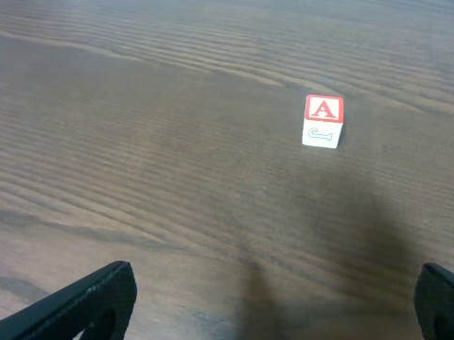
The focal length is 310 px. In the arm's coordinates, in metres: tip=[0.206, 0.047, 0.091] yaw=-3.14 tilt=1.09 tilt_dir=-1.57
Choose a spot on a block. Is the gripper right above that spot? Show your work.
Block: pixel (323, 112)
Where the gripper would land: (270, 333)
Offset right in the picture ≈ 0.039 m
Offset up in the picture ≈ 0.149 m
Picture right, in the arm's axes = (cos(yaw), sin(yaw)) = (cos(-3.14), sin(-3.14)) = (-1.000, -0.002)
Picture up, in the arm's axes = (-sin(yaw), cos(yaw)) = (0.002, -1.000)
Move = offset right × picture right + offset up × picture up = 0.039 × (-1.000, -0.002) + 0.149 × (0.002, -1.000) = (-0.039, -0.149) m
Goal = tip + move = (0.206, 0.047) + (-0.039, -0.149) = (0.167, -0.102) m
Distance to move = √((-0.039)² + (-0.149)²) = 0.154 m
Lined up (within 0.02 m)? 0.154 ≥ 0.02, so no
